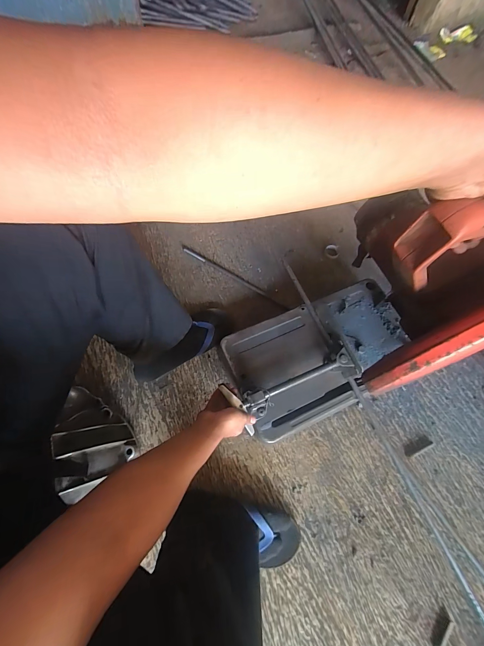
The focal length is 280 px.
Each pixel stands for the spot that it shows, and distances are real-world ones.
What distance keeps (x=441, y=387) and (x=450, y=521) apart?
288 millimetres

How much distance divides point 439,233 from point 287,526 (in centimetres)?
58.4

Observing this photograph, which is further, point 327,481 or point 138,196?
point 327,481

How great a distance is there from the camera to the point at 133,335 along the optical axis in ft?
1.509

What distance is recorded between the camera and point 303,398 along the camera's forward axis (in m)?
0.612

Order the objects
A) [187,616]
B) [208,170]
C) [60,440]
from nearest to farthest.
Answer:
[208,170] < [187,616] < [60,440]

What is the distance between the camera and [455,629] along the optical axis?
1.722ft

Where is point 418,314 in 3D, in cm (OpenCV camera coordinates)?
(25.8, -1.2, 41.1)

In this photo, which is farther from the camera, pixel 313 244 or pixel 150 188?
pixel 313 244

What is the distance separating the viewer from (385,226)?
1.380 ft

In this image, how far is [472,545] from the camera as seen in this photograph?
0.579 m

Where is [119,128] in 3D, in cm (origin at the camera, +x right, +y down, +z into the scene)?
(-5.4, -8.6, 12.4)

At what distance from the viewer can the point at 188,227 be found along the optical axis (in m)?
0.836

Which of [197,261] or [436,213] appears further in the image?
[197,261]

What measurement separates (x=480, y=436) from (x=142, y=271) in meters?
0.827

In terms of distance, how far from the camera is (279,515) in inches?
22.03

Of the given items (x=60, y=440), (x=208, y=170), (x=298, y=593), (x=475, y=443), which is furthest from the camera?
(x=475, y=443)

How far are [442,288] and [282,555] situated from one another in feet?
1.830

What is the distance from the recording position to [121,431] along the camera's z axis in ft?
1.945

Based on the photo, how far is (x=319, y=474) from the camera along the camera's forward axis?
0.621 metres

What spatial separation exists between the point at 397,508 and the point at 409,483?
0.060 meters

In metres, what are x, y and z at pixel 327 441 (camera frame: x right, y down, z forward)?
(0.196, 0.272, 0.647)

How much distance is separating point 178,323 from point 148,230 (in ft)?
1.429
